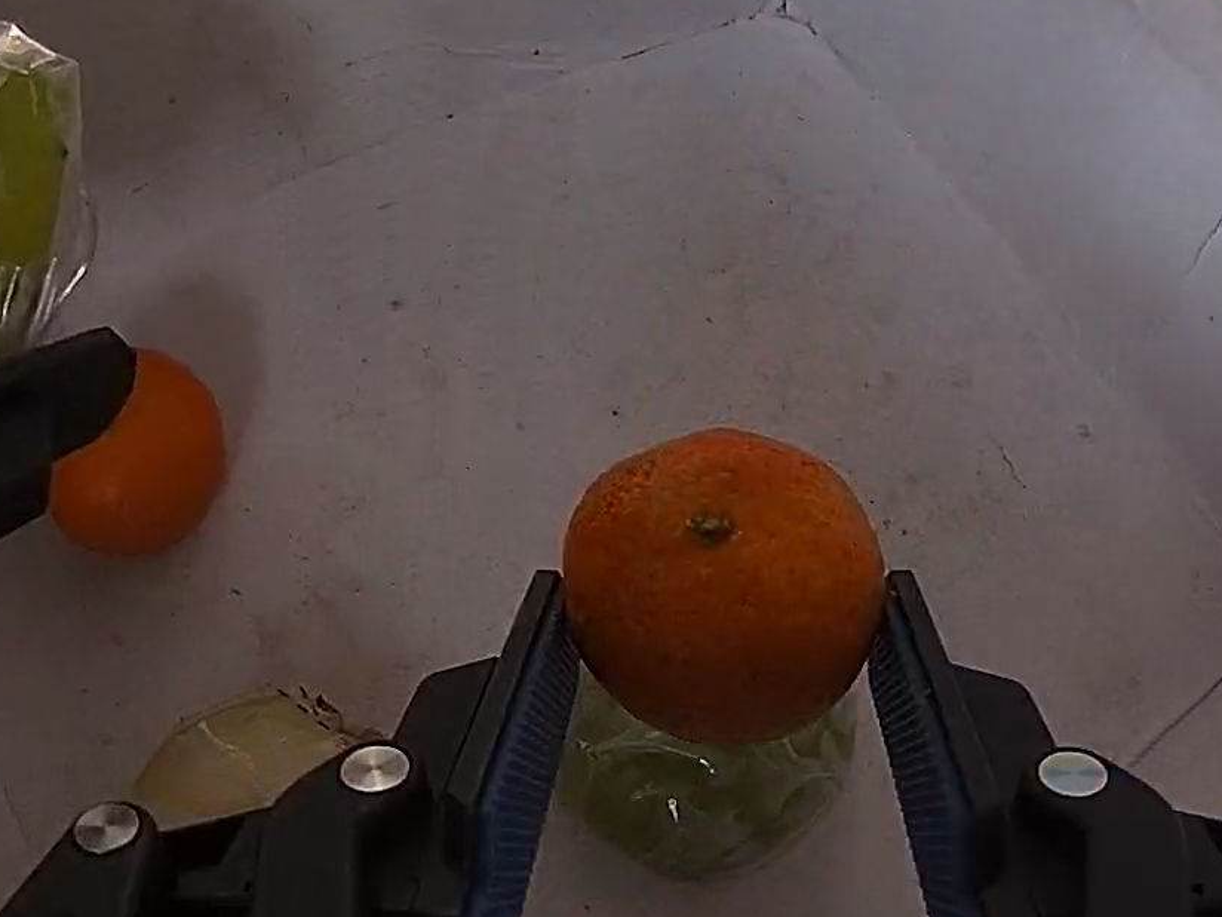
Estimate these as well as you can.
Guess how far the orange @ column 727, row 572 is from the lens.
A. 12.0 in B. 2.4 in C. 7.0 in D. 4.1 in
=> D
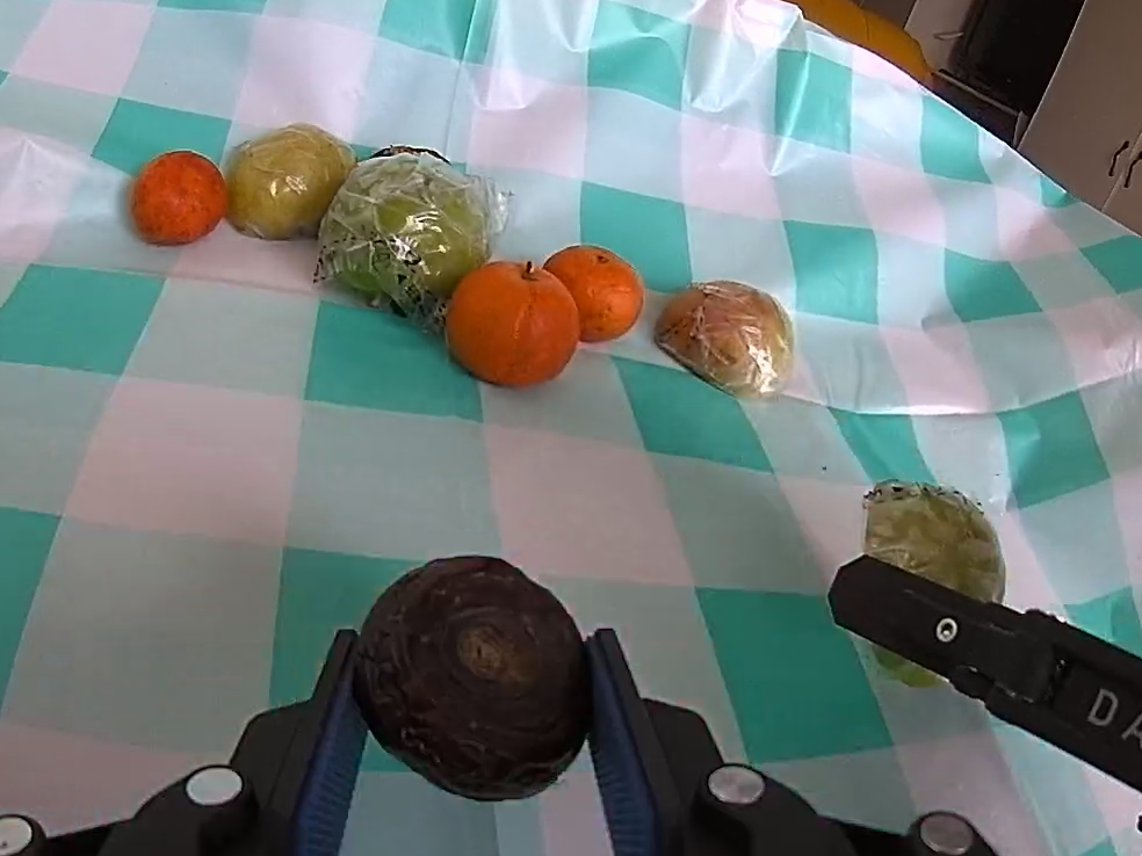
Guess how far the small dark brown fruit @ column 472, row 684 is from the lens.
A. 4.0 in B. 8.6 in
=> A
